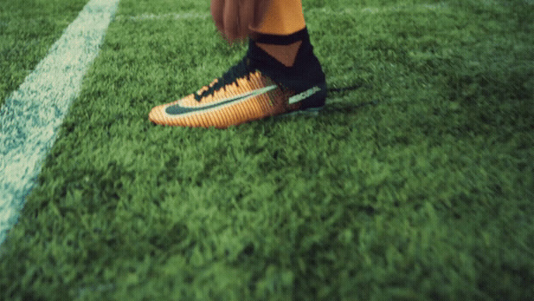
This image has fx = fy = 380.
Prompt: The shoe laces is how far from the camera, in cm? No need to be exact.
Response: 61 cm.

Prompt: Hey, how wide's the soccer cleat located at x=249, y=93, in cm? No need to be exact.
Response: 12 cm.

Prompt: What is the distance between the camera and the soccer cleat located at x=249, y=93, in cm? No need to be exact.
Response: 58 cm.

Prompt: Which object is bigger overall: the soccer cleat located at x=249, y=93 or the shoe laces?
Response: The soccer cleat.

